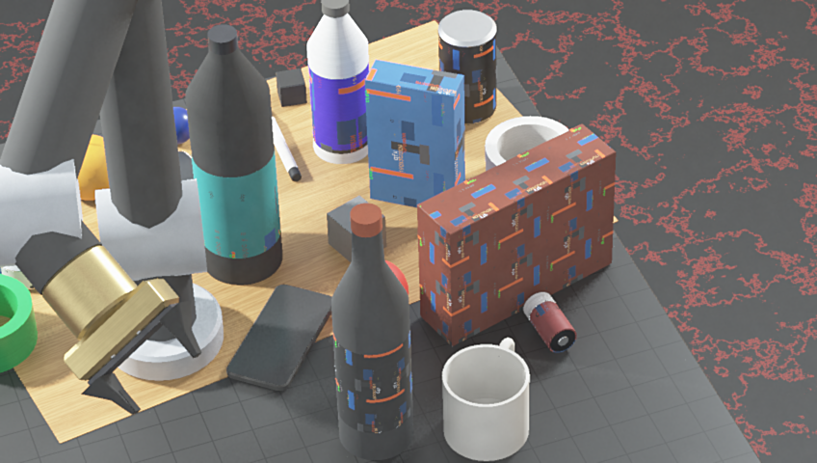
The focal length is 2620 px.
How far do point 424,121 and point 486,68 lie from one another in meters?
0.173

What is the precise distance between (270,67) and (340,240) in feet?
5.129

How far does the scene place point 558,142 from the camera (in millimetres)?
2760

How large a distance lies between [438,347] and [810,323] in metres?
1.274

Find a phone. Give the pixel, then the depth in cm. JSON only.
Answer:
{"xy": [280, 338], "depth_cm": 277.1}

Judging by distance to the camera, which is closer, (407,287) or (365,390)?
(365,390)

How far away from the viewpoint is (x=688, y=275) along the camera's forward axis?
399.1 centimetres

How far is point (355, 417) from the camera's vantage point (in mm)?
2615

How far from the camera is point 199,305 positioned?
9.096 ft

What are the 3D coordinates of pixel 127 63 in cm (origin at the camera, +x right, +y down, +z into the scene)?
(-27.0, -16.1, 251.8)

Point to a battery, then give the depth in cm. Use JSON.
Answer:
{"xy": [550, 322], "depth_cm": 274.6}

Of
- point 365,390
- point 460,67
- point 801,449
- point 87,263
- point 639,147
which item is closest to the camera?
point 87,263

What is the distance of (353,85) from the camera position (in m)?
2.916

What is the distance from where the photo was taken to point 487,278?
8.979 feet

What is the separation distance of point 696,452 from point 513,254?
0.284 m

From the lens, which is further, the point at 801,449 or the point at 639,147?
the point at 639,147

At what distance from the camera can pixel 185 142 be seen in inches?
119.04

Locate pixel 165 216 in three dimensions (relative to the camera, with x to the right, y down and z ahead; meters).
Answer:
(-0.244, -0.015, 2.630)

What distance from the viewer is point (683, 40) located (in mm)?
4416
